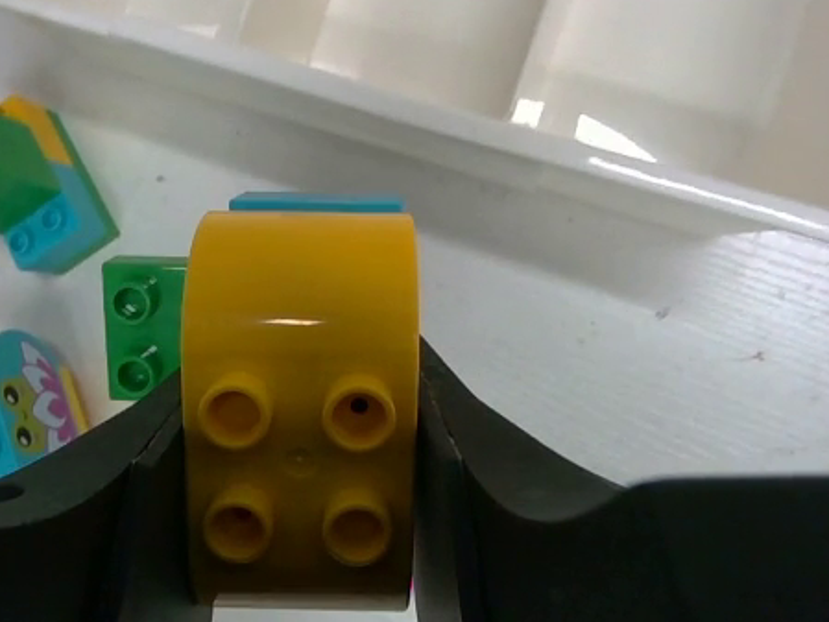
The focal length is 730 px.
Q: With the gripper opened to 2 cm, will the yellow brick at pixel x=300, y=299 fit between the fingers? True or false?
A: False.
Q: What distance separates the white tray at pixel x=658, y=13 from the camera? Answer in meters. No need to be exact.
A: 0.25 m.
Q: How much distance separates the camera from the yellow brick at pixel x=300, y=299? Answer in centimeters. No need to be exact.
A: 10 cm.
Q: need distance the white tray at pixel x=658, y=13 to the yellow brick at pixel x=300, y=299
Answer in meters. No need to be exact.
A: 0.21 m.
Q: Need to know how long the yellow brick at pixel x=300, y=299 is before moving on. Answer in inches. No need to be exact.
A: 2 in.
